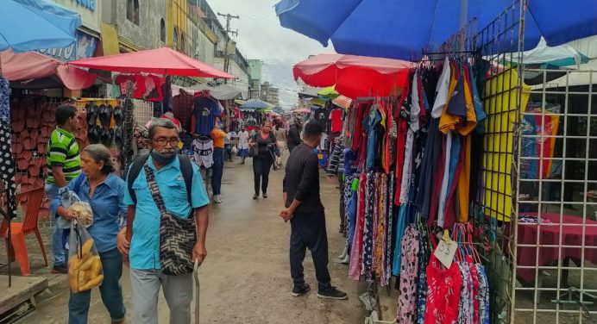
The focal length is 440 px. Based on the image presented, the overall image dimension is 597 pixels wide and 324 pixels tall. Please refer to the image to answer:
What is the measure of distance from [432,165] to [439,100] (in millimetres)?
440

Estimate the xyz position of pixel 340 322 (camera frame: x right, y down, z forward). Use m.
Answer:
(0.40, 1.52, 4.17)

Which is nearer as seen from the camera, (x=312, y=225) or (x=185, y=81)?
(x=312, y=225)

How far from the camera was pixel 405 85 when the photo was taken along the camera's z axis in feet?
12.6

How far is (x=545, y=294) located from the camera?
4758mm

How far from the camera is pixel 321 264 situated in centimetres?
466

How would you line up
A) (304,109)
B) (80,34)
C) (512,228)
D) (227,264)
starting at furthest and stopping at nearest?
(304,109) > (80,34) > (227,264) > (512,228)

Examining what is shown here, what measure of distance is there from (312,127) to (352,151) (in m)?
0.95

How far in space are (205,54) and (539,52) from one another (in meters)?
28.0

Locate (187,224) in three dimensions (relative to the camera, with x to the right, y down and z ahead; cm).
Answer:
(-78, 44, 308)

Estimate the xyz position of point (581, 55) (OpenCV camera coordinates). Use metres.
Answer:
(4.05, -1.53, 6.31)

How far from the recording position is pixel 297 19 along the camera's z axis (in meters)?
3.23

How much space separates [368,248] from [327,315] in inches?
30.5

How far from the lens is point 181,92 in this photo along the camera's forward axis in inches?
349

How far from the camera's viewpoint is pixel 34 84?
22.0 feet

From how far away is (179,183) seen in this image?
3.06 m

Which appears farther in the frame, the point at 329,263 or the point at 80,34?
the point at 80,34

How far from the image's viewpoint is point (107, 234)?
3506 mm

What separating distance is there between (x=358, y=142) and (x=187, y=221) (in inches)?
107

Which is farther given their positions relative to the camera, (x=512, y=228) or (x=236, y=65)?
(x=236, y=65)

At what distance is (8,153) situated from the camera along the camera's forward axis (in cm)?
438

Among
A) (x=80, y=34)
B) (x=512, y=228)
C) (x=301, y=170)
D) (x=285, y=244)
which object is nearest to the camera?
(x=512, y=228)

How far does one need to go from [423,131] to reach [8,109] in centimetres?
403
